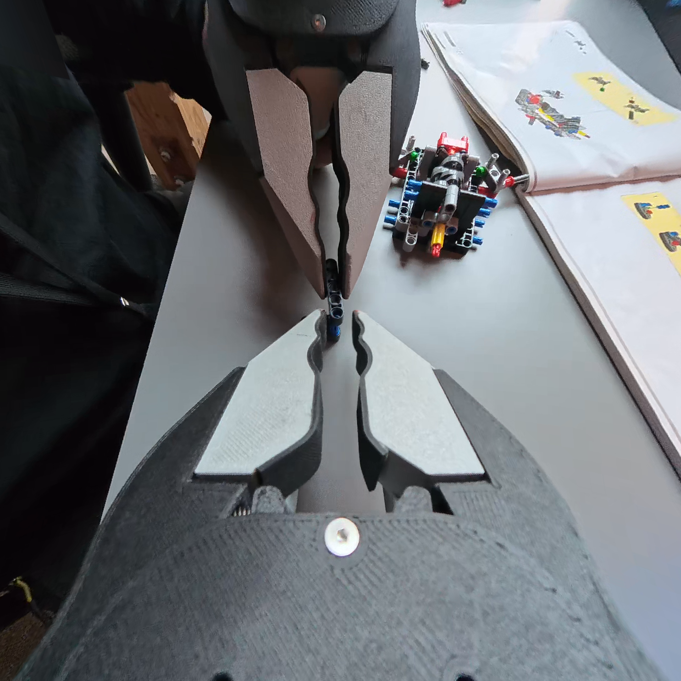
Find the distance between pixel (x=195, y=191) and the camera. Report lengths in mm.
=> 215 millimetres.
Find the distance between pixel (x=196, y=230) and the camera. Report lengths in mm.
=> 201 millimetres.
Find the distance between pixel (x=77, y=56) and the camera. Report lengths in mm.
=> 252 millimetres.
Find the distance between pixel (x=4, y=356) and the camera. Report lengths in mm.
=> 150 millimetres.
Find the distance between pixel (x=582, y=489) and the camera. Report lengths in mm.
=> 152 millimetres.
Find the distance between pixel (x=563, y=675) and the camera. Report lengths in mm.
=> 37 millimetres.
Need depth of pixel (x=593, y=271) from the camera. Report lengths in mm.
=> 202 millimetres.
